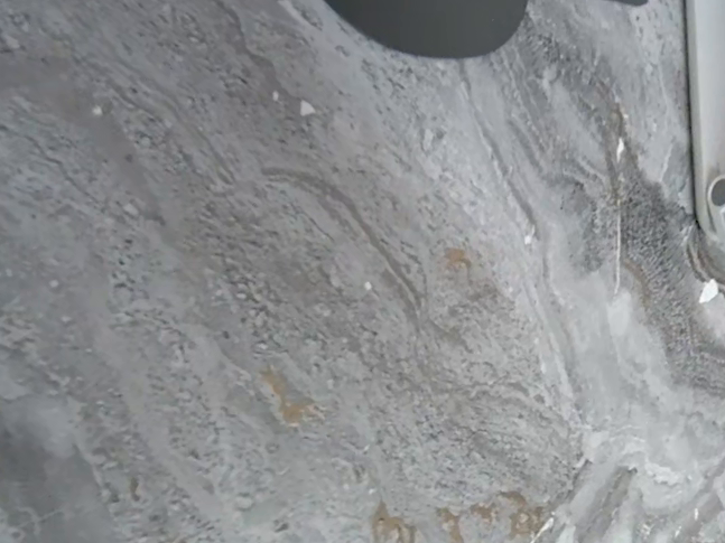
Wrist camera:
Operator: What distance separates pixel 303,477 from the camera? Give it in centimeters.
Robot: Around 18.5 cm.
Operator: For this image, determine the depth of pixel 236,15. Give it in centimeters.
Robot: Around 20.1 cm.
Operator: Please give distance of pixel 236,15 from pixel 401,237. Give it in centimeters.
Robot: Around 5.9 cm.
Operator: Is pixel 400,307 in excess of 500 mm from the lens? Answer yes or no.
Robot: No.
